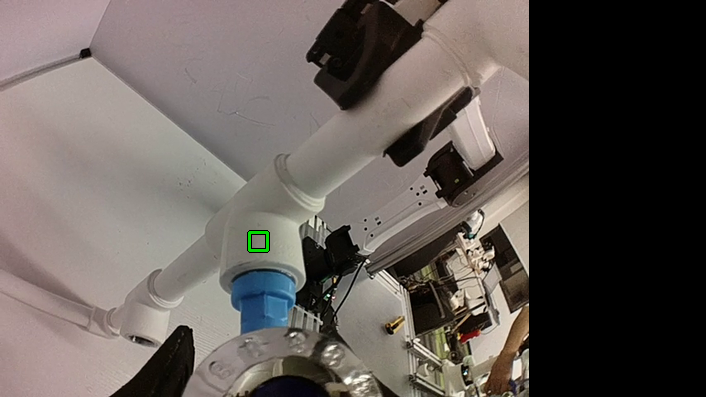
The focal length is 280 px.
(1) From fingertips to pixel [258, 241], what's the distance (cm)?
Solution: Around 3.8 cm to pixel [258, 241].
